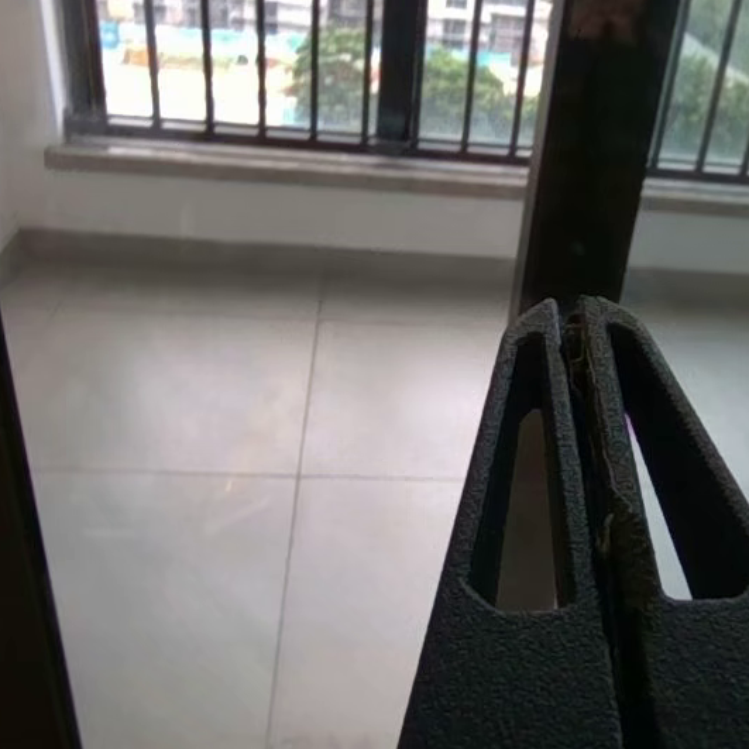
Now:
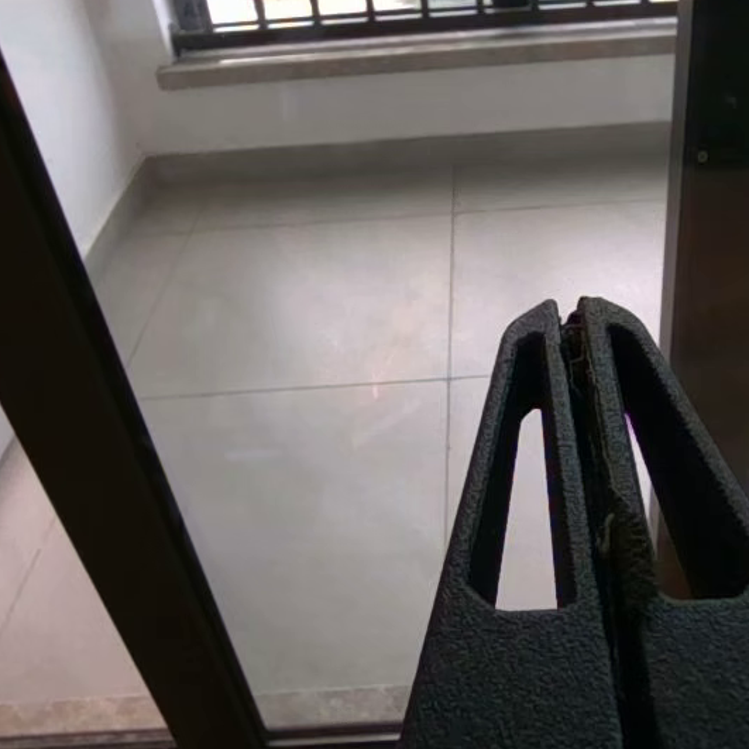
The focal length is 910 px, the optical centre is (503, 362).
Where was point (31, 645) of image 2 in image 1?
out of view
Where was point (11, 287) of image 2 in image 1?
out of view
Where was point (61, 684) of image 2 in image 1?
out of view
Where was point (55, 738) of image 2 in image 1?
out of view
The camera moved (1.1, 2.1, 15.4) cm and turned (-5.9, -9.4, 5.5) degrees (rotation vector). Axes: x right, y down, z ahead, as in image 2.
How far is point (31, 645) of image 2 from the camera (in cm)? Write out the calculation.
Same point in image 1: out of view, so can't triangulate
Depth ≈ 117.8 cm
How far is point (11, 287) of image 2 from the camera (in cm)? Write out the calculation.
Same point in image 1: out of view, so can't triangulate
Depth ≈ 56.6 cm
